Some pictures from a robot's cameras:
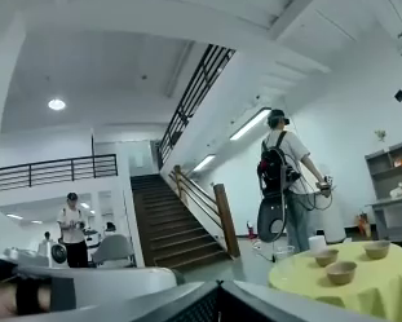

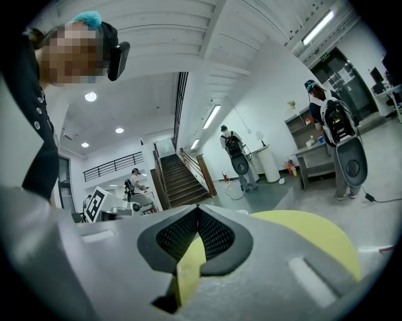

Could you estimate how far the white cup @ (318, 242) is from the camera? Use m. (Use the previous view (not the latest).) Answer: That's 0.78 m.
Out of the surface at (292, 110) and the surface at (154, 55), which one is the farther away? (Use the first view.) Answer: My answer is the surface at (154, 55).
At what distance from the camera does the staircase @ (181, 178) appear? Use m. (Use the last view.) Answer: The staircase @ (181, 178) sits about 3.63 m away.
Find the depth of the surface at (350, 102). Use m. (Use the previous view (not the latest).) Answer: Around 2.21 m.
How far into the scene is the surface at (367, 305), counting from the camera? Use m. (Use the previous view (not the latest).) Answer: That's 0.35 m.
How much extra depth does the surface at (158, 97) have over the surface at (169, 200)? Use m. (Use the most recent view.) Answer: 2.17 m farther.
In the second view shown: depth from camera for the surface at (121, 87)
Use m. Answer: The depth is 3.02 m.
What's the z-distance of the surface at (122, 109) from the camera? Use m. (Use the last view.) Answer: About 4.13 m from the camera.
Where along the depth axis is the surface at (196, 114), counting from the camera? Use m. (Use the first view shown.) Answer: Approximately 3.67 m.
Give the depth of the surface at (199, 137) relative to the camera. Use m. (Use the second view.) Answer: Somewhere near 4.78 m.
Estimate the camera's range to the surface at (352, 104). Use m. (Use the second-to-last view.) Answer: Roughly 2.19 m from the viewpoint.
